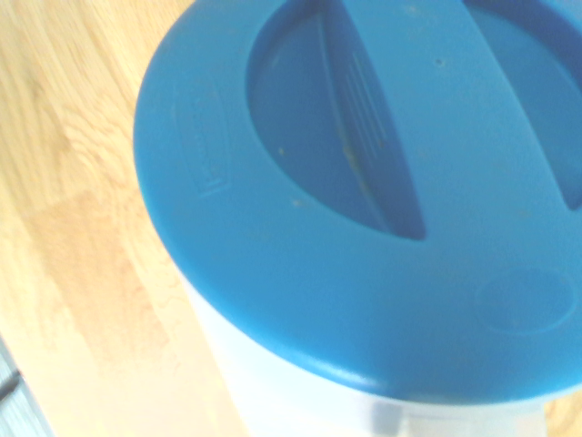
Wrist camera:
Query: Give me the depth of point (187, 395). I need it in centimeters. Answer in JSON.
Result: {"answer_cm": 38.0}
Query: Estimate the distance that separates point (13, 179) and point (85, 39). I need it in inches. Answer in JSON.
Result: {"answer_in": 4.1}
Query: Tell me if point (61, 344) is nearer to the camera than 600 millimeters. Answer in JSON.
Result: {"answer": true}
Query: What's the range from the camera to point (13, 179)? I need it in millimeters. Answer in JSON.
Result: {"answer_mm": 370}
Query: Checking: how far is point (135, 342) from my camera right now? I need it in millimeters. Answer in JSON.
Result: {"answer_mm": 377}
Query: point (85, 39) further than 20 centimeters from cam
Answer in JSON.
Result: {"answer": true}
